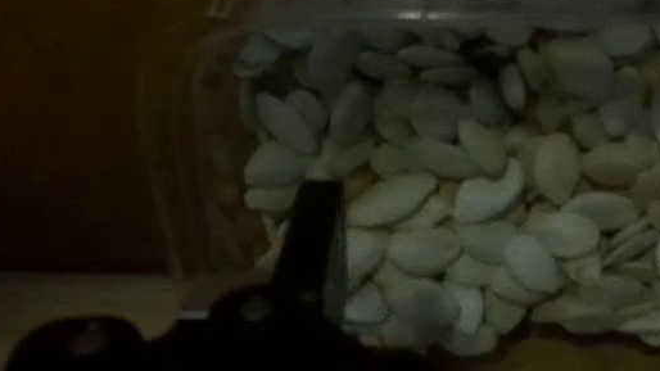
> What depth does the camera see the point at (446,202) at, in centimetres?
roughly 24.1 cm
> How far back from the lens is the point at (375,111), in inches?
roughly 9.0 in
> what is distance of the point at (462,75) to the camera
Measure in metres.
roughly 0.220 m
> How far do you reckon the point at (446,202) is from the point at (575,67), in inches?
roughly 2.0 in
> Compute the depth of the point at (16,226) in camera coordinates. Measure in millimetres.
roughly 332 mm
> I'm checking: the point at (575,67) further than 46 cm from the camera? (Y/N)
N
